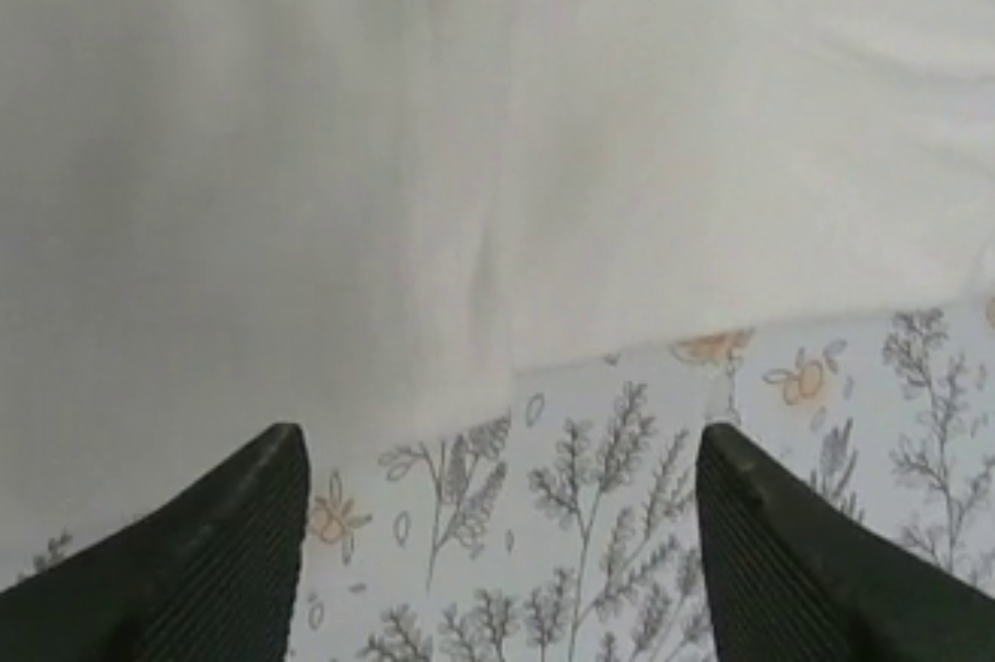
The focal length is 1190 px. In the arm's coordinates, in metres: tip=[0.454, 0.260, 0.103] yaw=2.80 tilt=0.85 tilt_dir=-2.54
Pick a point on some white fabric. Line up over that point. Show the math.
White fabric: at (866, 43)
Going straight down, the gripper lands at: (261, 325)
Offset right in the picture ≈ 0.147 m
Offset up in the picture ≈ 0.049 m
Picture right, in the arm's axes = (cos(yaw), sin(yaw)) = (cos(2.80), sin(2.80)) = (-0.942, 0.335)
Picture up, in the arm's axes = (-sin(yaw), cos(yaw)) = (-0.335, -0.942)
Move = offset right × picture right + offset up × picture up = 0.147 × (-0.942, 0.335) + 0.049 × (-0.335, -0.942) = (-0.155, 0.003) m
New position = tip + move = (0.454, 0.260) + (-0.155, 0.003) = (0.299, 0.263) m
Length of the move = √((-0.155)² + 0.003²) = 0.155 m
Already lined up (within 0.02 m)? 0.155 ≥ 0.02, so no
